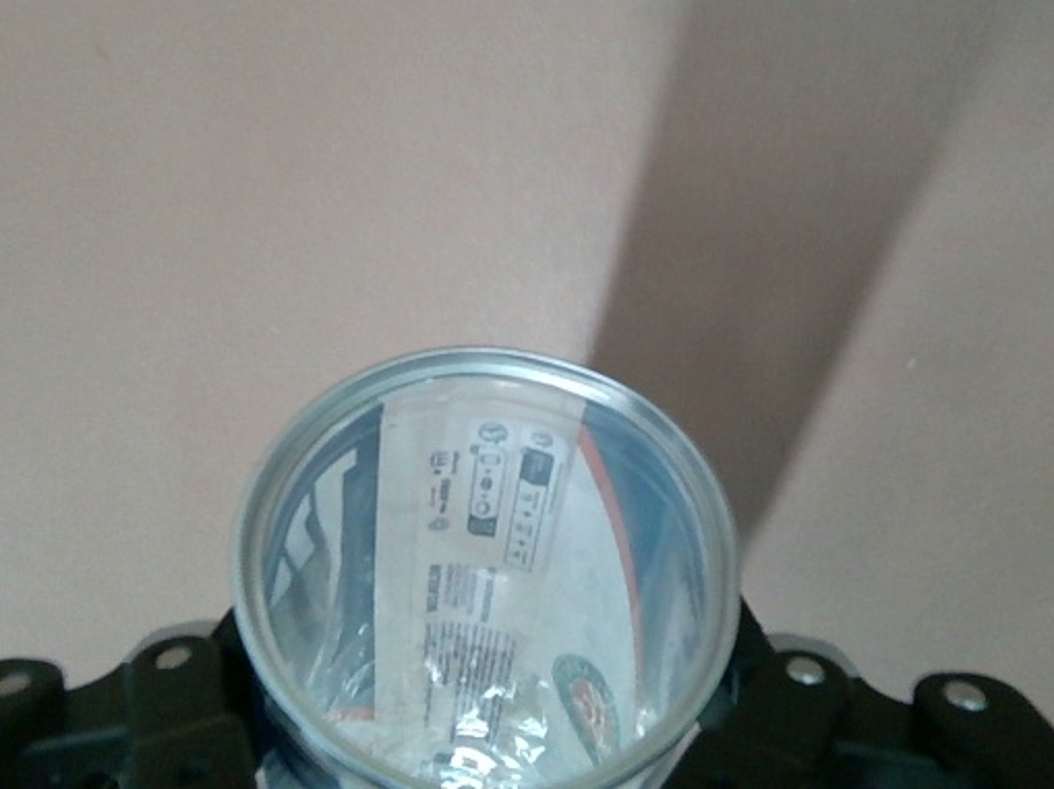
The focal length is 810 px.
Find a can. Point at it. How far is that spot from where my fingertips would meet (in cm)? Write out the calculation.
Where the fingertips would meet: at (500, 604), depth ≈ 16.4 cm
Can: at (487, 560), depth ≈ 16.9 cm
Forward = object depth − fingertip depth = 16.9 − 16.4 = 0.5 cm
Right of the fingertips ≈ -0.3 cm
Down from the fingertips ≈ -0.8 cm
Total distance = √(forward² + right² + down²) = √(0.5² + (-0.3)² + (-0.8)²) = 1.0 cm
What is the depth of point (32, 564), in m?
0.43
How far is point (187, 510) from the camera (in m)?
0.38
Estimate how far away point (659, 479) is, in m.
0.15
